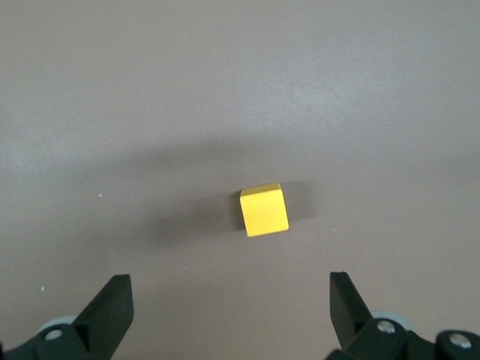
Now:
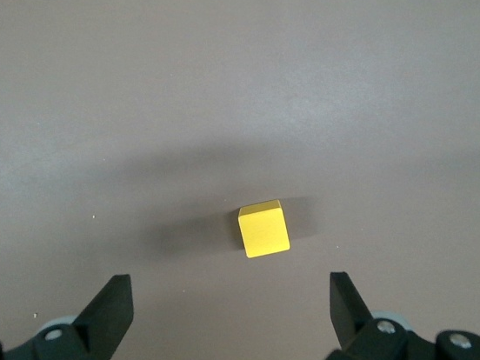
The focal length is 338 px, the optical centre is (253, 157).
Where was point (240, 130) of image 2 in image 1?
[243, 115]
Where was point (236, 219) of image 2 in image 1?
[237, 200]
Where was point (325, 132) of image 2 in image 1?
[325, 119]
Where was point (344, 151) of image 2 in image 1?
[343, 138]
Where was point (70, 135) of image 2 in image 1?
[79, 116]
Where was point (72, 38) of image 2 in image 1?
[83, 22]
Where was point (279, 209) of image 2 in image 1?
[279, 191]
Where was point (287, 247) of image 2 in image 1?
[286, 227]
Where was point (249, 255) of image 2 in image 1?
[249, 234]
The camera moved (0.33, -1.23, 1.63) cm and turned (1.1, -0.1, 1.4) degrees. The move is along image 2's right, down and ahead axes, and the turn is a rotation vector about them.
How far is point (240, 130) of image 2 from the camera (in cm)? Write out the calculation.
Match in image 1: (243, 115)
Lens distortion: small
Corrected for the turn = (243, 115) rotated by (-1.1, 0.1, -1.4) degrees = (243, 122)
Parallax in y = 122 - 130 = -8 px, too small to triangulate
Estimated depth: about 41.8 cm
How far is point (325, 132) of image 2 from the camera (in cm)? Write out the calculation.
Match in image 1: (325, 119)
Lens distortion: small
Corrected for the turn = (325, 119) rotated by (-1.1, 0.1, -1.4) degrees = (325, 124)
Parallax in y = 124 - 132 = -8 px, too small to triangulate
Estimated depth: about 41.6 cm
